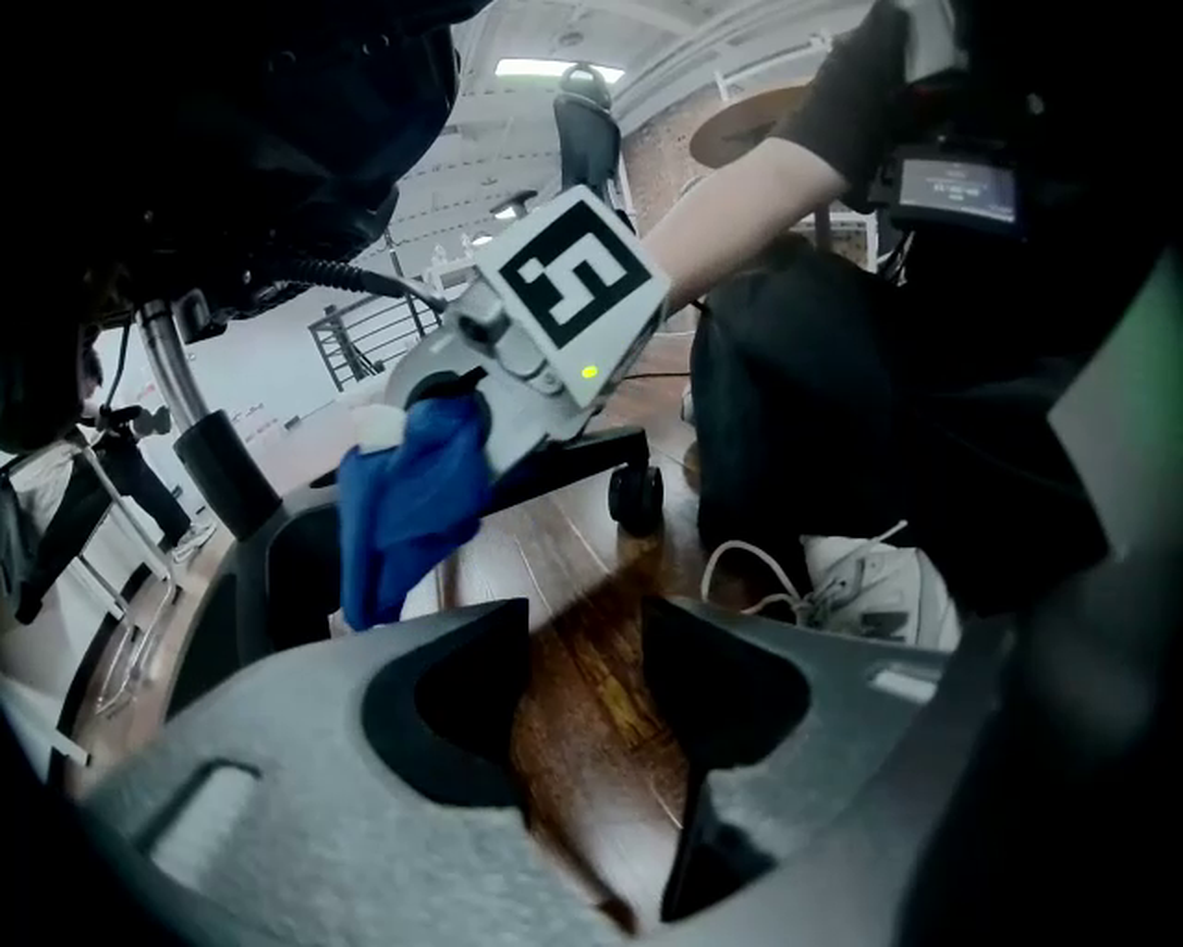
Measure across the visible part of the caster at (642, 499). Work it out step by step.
Actual span ≈ 4.8 cm
Opposite edges: (609, 499), (662, 499)
Apparent span = 662 − 609 = 53 px
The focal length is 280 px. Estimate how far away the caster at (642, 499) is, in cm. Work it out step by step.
Distance = focal length × actual span ÷ apparent span = 280 × 4.8 ÷ 53 = 25.4 cm
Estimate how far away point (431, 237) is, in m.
2.460
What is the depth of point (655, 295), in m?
0.102
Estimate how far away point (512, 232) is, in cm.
10.3
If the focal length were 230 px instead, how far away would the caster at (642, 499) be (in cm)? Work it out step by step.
Distance = focal length × actual span ÷ apparent span = 230 × 4.8 ÷ 53 = 20.8 cm
